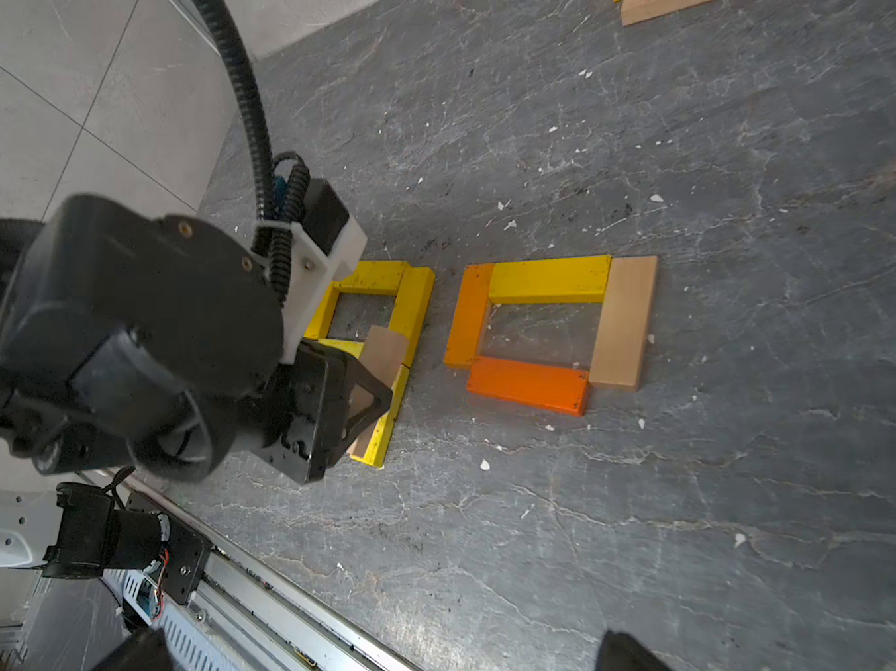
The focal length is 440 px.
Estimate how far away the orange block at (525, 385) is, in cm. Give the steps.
True span ~ 8.9 cm
Edges: (469, 377), (586, 394)
Span in the image = sqrt((586 - 469)**2 + (394 - 377)**2) = 118 px
Depth = focal length * true span / span in the image = 440 * 8.9 / 118 = 33.2 cm
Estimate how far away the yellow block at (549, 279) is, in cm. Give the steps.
True span ~ 9.0 cm
Edges: (490, 280), (607, 279)
Span in the image = sqrt((607 - 490)**2 + (280 - 279)**2) = 117 px
Depth = focal length * true span / span in the image = 440 * 9.0 / 117 = 33.8 cm
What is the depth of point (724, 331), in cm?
28.3
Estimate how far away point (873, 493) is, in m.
0.228
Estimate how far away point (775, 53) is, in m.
0.312
